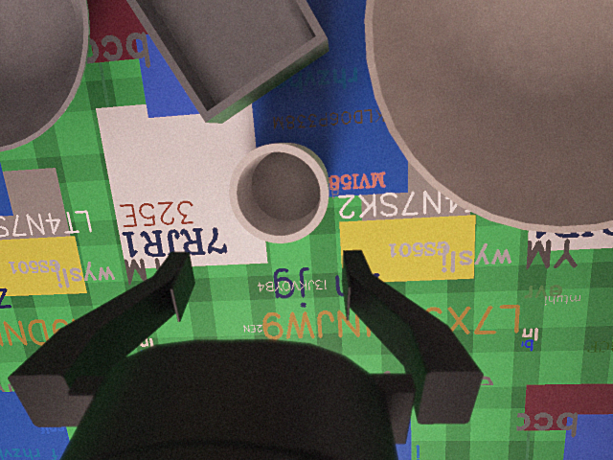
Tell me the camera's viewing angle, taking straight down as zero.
15 degrees.
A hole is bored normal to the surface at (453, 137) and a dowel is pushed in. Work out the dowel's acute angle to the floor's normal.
41 degrees.
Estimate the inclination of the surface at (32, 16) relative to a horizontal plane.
0 degrees.
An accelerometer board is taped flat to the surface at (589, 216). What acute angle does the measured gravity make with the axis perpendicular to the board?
67 degrees.
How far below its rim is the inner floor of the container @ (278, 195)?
0.030m.
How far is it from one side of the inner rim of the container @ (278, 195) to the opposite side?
0.039m.
